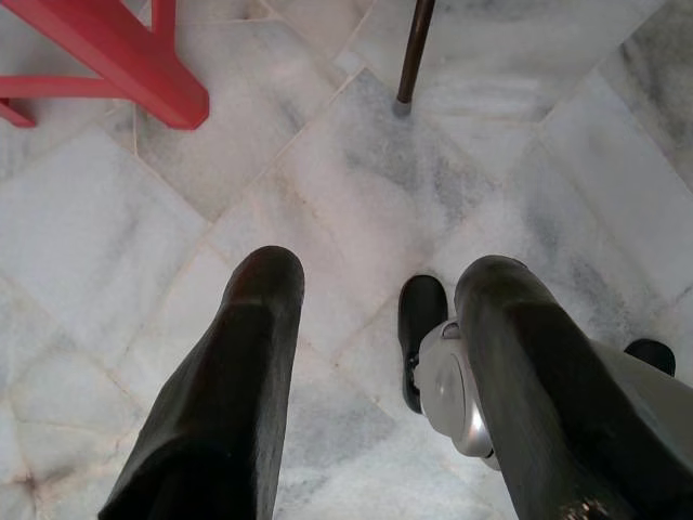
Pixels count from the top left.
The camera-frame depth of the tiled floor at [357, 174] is 0.643 m.
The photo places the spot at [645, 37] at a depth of 0.626 m.
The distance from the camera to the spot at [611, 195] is 0.619 m.
